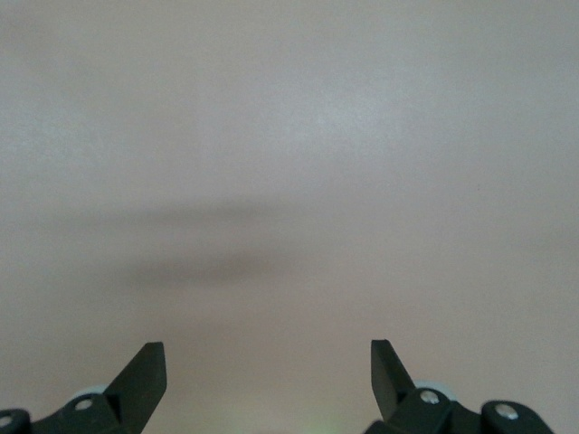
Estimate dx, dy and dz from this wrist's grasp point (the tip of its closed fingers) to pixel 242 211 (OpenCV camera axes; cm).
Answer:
(-7.5, -7.2, 44.4)

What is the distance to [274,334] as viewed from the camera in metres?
0.638

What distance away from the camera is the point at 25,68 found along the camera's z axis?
56.0cm

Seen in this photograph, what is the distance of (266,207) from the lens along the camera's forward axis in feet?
1.993

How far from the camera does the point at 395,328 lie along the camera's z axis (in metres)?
0.645

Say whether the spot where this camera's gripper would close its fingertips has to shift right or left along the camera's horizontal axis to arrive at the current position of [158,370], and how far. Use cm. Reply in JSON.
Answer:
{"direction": "left", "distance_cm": 4.7}

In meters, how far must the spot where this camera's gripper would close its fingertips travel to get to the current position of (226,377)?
0.547

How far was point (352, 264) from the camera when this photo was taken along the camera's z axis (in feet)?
2.048

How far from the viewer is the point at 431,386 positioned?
61.7 centimetres

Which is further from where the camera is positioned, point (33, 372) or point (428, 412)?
point (33, 372)

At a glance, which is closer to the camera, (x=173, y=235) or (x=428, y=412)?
(x=428, y=412)

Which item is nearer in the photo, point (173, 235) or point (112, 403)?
point (112, 403)

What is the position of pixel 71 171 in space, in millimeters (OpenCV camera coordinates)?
(-375, -80, 589)

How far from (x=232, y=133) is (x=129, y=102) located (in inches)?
6.94

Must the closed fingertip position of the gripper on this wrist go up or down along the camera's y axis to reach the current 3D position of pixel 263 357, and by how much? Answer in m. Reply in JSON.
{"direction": "down", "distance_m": 0.196}

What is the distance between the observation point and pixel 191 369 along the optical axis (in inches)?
25.23

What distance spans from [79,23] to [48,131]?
0.591ft

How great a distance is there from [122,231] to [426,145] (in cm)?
54.2

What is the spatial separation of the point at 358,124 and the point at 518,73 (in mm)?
275

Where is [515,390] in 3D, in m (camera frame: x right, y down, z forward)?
(0.428, 0.330, 0.665)

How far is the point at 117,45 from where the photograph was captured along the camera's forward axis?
0.558 metres

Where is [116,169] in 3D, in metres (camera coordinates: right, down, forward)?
(-0.298, -0.083, 0.590)

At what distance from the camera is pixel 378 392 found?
0.137m

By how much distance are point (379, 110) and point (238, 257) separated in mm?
347

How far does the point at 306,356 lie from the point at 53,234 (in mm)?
497
